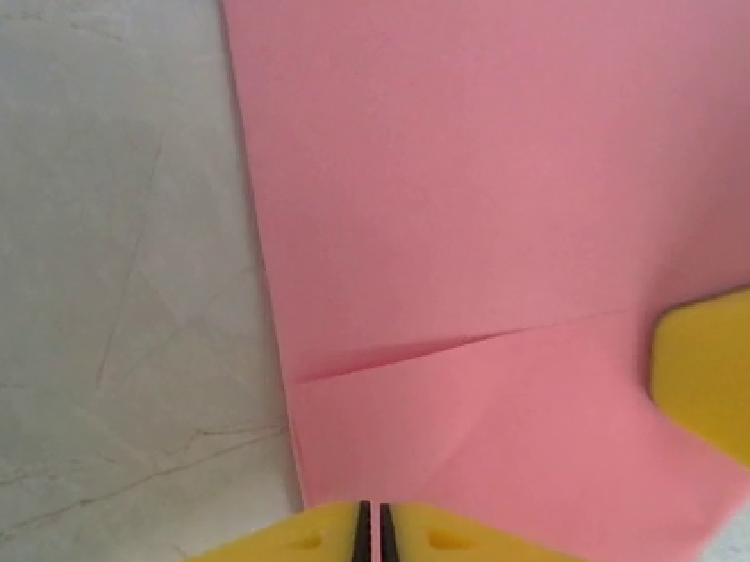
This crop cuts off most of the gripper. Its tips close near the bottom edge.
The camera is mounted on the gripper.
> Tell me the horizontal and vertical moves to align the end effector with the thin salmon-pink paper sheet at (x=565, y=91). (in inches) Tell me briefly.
Approximately 1.3 inches right and 1.9 inches up.
